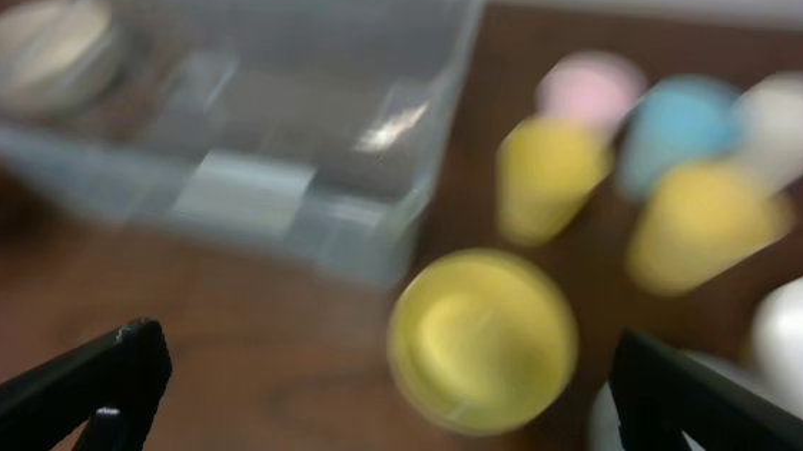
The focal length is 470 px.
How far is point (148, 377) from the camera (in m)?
0.09
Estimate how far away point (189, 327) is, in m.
0.38
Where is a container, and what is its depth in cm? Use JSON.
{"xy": [258, 141], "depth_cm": 48.8}
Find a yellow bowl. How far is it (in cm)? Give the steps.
Position in the image: (483, 328)
Endpoints: (416, 407), (546, 277)
Span in pixels = sqrt((546 - 416)^2 + (407 - 277)^2) = 184 px
Physical span: about 14.7 cm
Distance = focal length * physical span / span in pixels = 470 * 14.7 / 184 = 37.5 cm
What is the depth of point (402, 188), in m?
0.44
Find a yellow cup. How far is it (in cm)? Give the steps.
Position in the image: (553, 165)
Endpoints: (499, 230), (579, 126)
Span in pixels = sqrt((579 - 499)^2 + (230 - 126)^2) = 131 px
Physical span: about 11.0 cm
Distance = focal length * physical span / span in pixels = 470 * 11.0 / 131 = 39.5 cm
